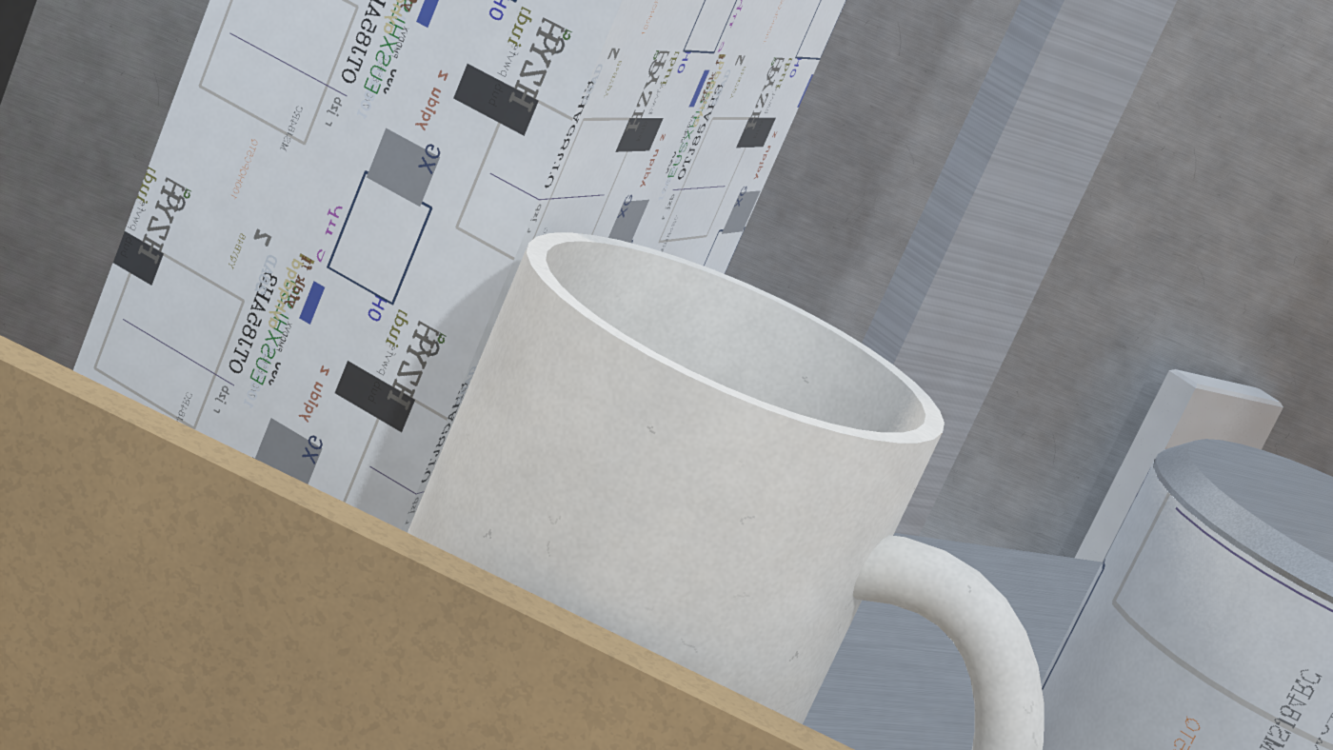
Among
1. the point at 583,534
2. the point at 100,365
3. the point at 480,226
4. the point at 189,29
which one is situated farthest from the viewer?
the point at 189,29

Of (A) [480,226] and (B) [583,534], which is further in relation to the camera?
(A) [480,226]

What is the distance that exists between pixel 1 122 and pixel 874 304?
3.181 ft

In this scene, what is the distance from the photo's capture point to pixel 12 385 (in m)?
0.34

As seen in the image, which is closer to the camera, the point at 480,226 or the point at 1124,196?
the point at 480,226

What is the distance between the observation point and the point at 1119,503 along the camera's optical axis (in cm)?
270.1

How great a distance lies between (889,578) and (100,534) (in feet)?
0.37

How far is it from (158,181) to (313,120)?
3.2 cm

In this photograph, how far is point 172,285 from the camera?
16.11 inches

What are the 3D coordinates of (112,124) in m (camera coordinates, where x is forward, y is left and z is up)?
(2.640, 0.596, 0.270)

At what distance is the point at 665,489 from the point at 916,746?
234 mm

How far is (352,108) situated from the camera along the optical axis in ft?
1.29

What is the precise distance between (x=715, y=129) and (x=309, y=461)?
93mm

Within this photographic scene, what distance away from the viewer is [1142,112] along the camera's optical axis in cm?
267.0

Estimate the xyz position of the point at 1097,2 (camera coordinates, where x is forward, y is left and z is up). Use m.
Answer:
(1.795, -0.315, 0.273)

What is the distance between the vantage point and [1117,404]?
277.0cm

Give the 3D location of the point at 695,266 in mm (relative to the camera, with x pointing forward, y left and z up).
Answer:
(392, -5, 17)

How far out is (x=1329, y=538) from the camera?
1.325ft

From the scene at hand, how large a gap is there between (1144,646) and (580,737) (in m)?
0.12

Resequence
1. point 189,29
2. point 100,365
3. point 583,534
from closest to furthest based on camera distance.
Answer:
point 583,534 < point 100,365 < point 189,29

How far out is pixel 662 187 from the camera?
16.67 inches

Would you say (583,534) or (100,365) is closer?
(583,534)

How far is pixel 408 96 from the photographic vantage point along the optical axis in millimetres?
388
